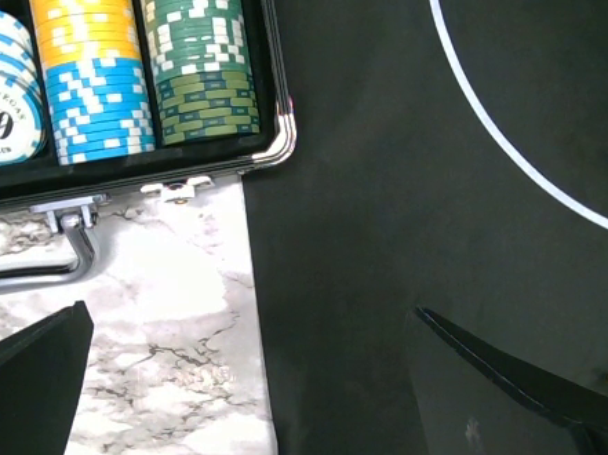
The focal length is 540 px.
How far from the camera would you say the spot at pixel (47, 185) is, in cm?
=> 21.3
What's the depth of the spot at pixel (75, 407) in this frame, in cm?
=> 13.3
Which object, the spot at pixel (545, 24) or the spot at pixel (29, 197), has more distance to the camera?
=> spot at pixel (545, 24)
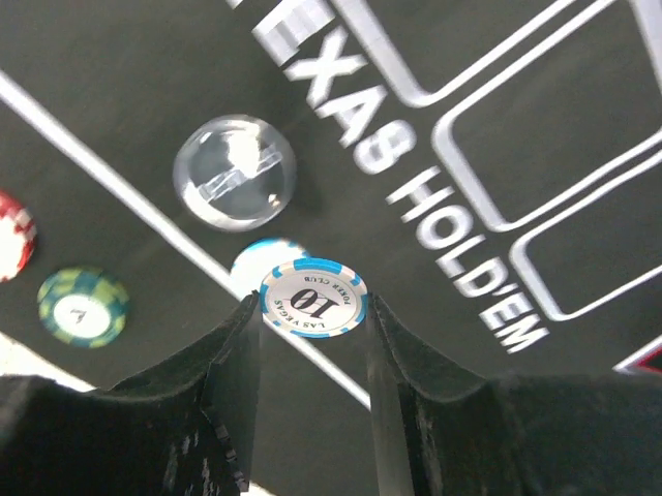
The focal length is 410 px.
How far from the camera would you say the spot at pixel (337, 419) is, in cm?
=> 27.5
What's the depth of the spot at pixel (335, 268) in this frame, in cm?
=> 14.3
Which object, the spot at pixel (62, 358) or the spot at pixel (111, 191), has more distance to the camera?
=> spot at pixel (62, 358)
